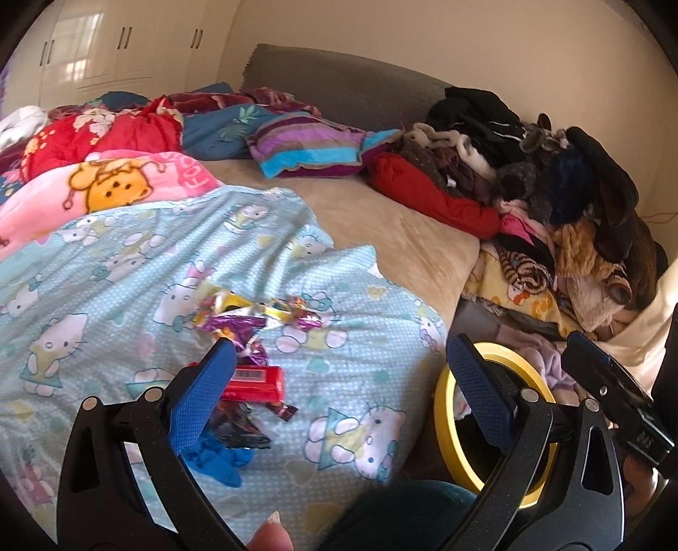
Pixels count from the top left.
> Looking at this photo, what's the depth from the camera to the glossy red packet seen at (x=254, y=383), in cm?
19.9 cm
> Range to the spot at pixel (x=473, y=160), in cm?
82.1 cm
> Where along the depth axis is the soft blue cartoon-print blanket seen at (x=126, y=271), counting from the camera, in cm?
27.3 cm
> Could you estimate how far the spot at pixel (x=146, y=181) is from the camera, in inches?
15.8 in
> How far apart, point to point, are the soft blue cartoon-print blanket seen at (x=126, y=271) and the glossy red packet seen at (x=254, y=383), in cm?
25.2 cm
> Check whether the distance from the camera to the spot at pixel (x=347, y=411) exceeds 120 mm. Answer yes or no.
yes
